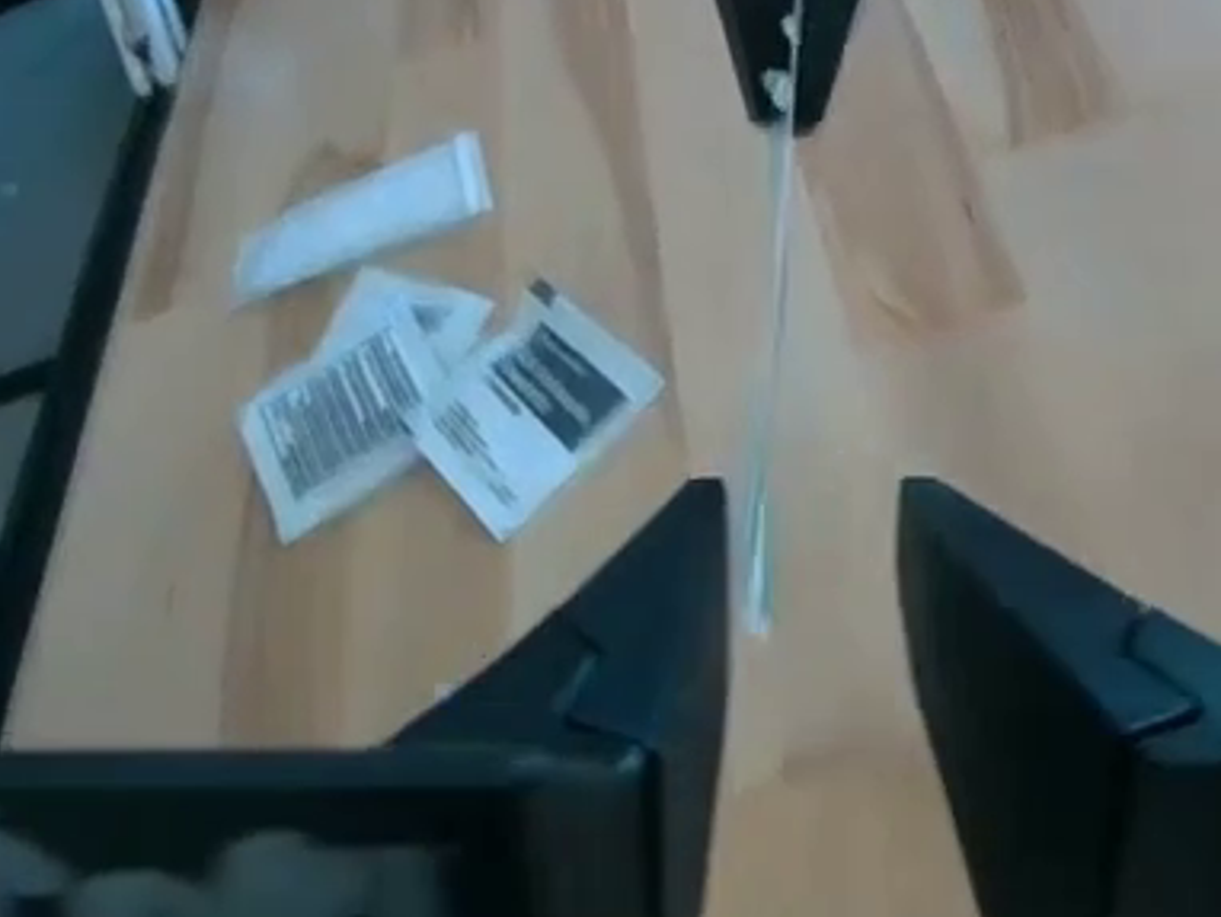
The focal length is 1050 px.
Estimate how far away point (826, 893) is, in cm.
18.9
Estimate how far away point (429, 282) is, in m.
0.307
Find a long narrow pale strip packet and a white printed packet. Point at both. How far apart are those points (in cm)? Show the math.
Long narrow pale strip packet: at (781, 81), depth ≈ 14.1 cm
White printed packet: at (538, 400), depth ≈ 26.8 cm
Difference in the image plane ≈ 7.5 cm
Depth difference = 26.8 - 14.1 = 12.7 cm
Straight-line distance = √(difference in the image plane² + depth difference²) = √(7.5² + 12.7²) = 14.7 cm
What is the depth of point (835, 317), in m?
0.259
